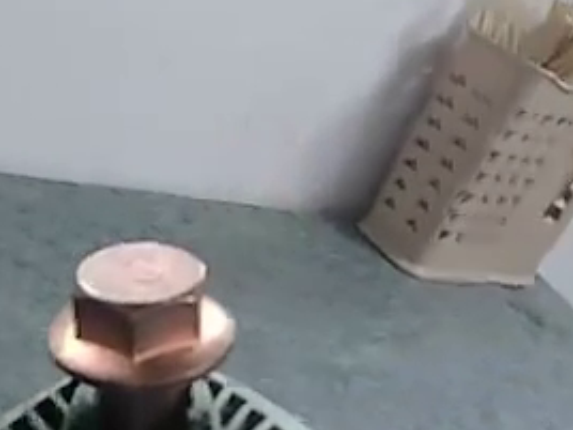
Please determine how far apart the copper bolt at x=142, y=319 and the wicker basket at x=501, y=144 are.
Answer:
Approximately 52.2 centimetres
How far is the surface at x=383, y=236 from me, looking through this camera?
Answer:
Approximately 66.2 centimetres
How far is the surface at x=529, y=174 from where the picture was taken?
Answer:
Approximately 63.5 centimetres
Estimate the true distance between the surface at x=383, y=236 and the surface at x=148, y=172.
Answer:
Approximately 17.7 centimetres
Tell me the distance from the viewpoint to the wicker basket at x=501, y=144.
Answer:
Approximately 60.5 centimetres
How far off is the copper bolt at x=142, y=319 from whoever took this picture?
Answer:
Approximately 10.6 centimetres
